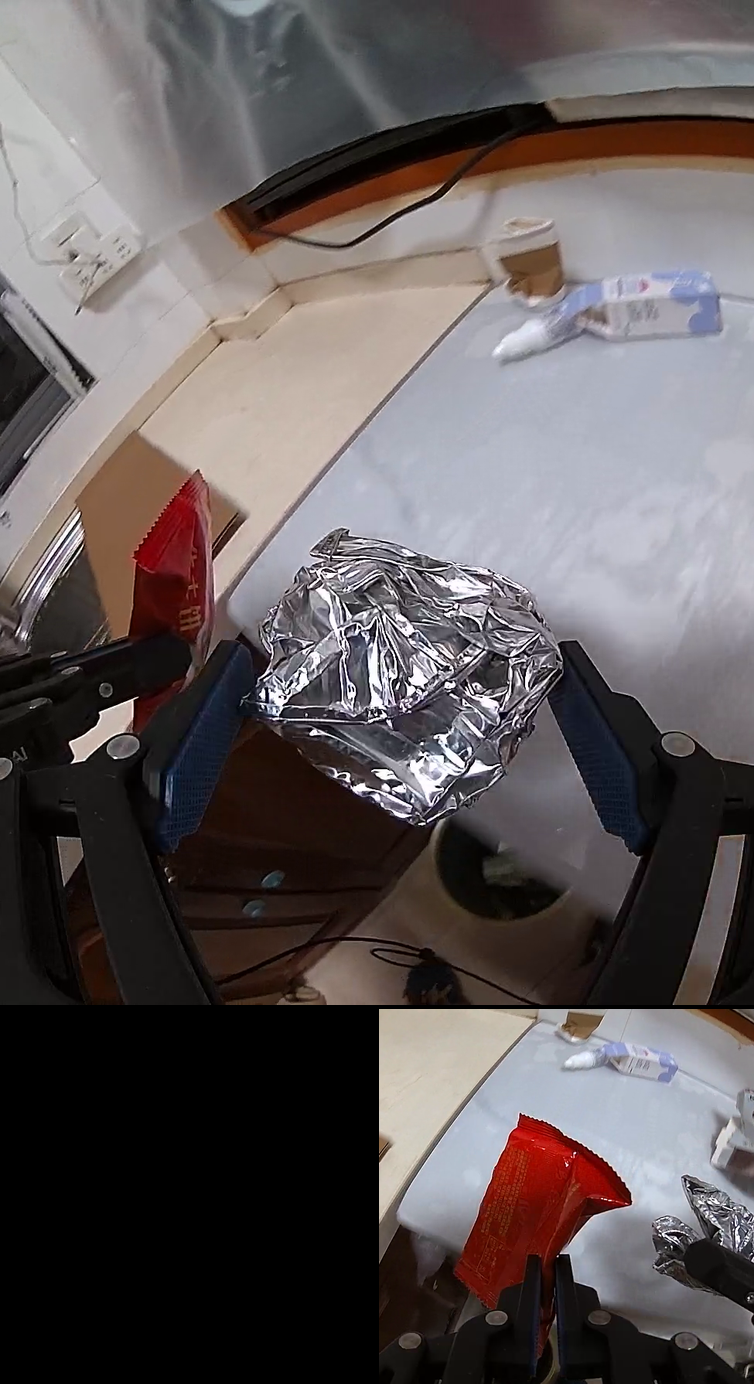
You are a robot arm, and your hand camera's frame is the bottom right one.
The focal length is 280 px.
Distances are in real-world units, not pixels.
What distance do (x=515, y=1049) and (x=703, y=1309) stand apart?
41.9cm

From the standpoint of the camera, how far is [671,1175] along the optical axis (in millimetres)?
306

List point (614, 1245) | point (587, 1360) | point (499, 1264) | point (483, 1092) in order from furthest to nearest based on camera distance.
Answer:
point (483, 1092) → point (614, 1245) → point (499, 1264) → point (587, 1360)

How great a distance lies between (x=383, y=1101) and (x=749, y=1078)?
565 millimetres

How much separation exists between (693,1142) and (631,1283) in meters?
0.218

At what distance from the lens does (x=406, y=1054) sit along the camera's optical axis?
13.47 inches

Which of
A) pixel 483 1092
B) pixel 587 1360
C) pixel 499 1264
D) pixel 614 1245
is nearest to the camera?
pixel 587 1360

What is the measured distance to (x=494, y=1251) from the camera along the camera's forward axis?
5.41 inches

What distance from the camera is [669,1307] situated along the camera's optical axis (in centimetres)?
22.8

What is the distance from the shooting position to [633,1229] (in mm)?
261

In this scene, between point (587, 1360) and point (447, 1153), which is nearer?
point (587, 1360)

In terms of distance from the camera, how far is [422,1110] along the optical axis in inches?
11.31

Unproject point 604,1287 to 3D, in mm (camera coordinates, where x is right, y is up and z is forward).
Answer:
(32, -76, 227)

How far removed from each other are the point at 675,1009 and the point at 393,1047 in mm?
454

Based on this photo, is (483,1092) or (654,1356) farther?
(483,1092)

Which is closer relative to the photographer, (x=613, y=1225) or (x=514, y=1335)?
(x=514, y=1335)

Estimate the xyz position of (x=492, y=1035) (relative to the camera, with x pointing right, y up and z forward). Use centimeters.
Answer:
(-11.8, 26.2, 39.8)

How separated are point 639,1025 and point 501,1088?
0.253m

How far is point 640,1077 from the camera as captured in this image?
0.401m

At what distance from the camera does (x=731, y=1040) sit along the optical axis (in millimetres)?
350

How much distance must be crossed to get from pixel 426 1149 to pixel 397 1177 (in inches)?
1.69

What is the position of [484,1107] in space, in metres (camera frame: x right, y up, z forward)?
(-0.094, 0.103, 0.306)

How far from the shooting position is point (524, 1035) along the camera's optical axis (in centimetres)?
41.5
